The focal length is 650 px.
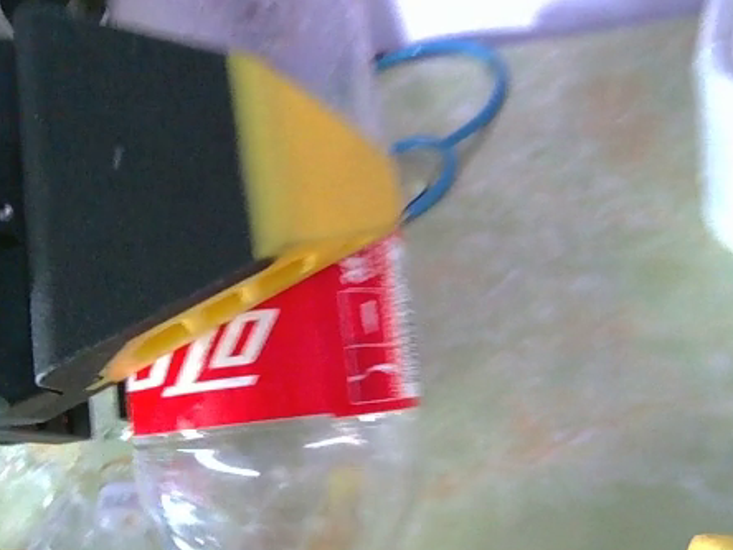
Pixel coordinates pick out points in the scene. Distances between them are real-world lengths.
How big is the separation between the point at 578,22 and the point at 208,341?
0.511 metres

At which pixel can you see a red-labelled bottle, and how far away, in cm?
(268, 360), 11.9 cm

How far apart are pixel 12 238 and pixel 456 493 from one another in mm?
248

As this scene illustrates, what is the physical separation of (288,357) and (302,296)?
0.012m

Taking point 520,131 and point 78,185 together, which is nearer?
point 78,185

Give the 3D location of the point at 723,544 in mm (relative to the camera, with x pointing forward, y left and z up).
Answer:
(82, -47, -35)

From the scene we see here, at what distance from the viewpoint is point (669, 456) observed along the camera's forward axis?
10.74 inches

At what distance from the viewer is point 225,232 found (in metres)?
0.099

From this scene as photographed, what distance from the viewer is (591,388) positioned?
12.17 inches

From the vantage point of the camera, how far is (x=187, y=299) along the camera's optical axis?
3.81 inches

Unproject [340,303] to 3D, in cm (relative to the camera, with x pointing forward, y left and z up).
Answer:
(12.4, 0.5, -0.6)

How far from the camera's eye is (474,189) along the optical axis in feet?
1.464

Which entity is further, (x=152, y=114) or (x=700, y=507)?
(x=700, y=507)

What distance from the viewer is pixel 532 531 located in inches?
10.74

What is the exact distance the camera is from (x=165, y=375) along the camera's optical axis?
12.1 cm

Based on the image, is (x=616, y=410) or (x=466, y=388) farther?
(x=466, y=388)

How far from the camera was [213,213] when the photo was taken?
0.326 feet

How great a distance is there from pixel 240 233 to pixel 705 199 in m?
0.334
